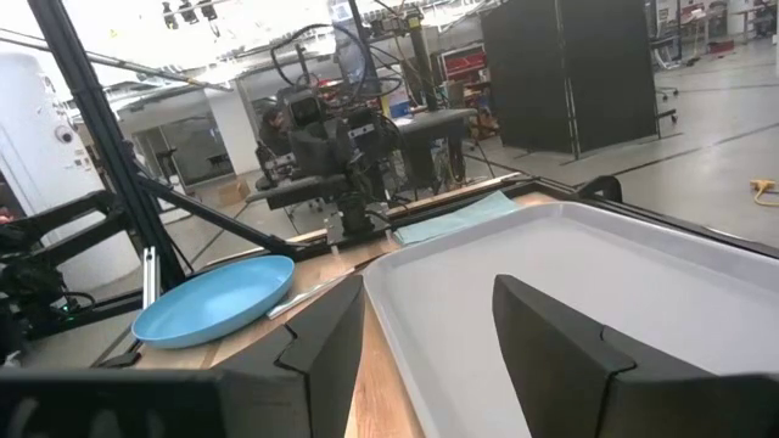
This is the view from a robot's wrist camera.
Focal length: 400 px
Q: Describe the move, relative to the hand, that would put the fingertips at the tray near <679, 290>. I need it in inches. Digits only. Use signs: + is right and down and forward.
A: 11.0, 5.8, 9.9
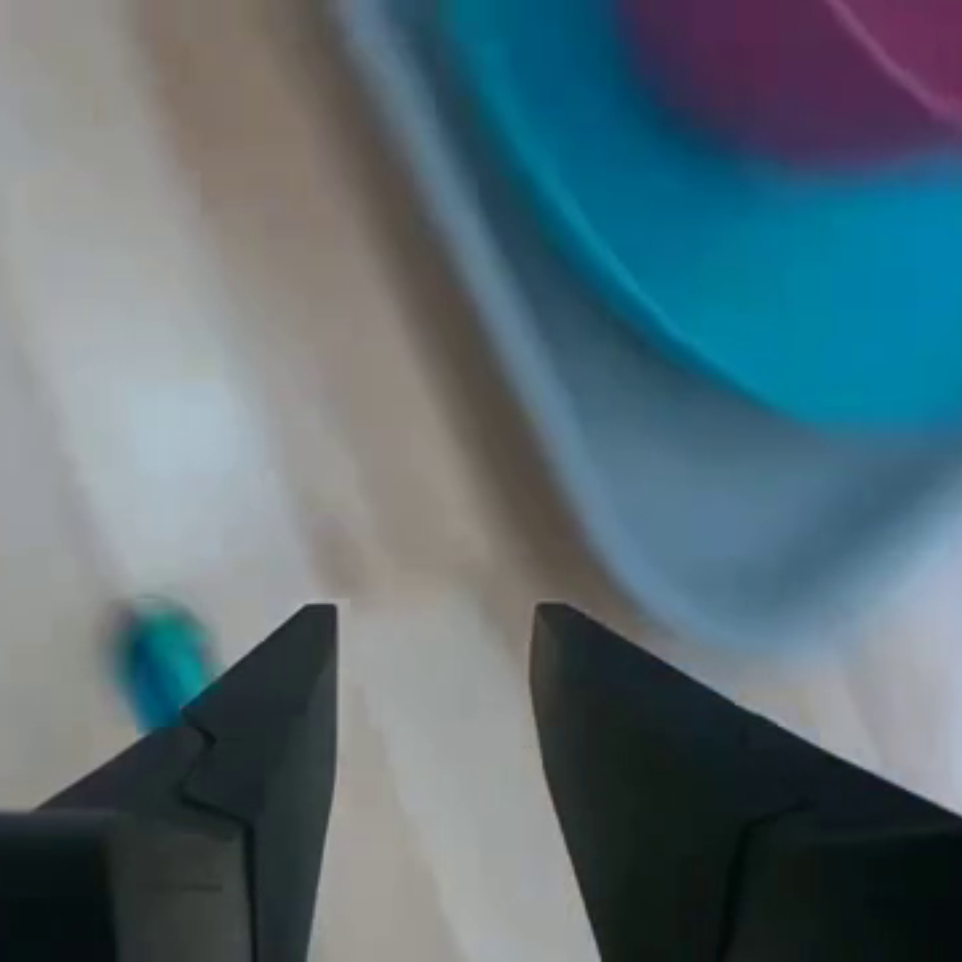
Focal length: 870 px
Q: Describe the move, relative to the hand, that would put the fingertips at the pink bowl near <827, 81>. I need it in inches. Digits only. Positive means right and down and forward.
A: 3.8, -2.9, 4.7
